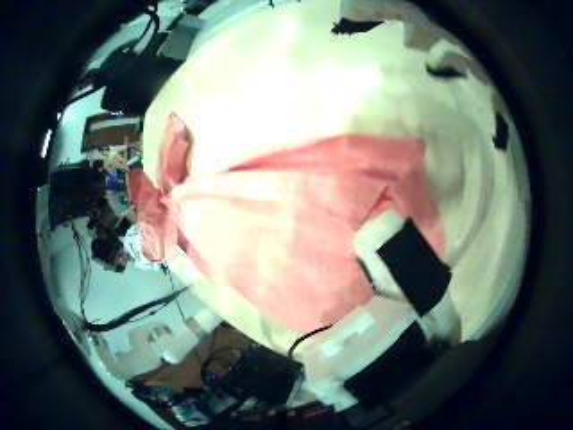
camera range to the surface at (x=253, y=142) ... 0.136m.
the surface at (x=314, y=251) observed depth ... 0.126m.
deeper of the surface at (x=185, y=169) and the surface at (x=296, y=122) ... The surface at (x=185, y=169).
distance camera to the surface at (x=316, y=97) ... 0.096m.
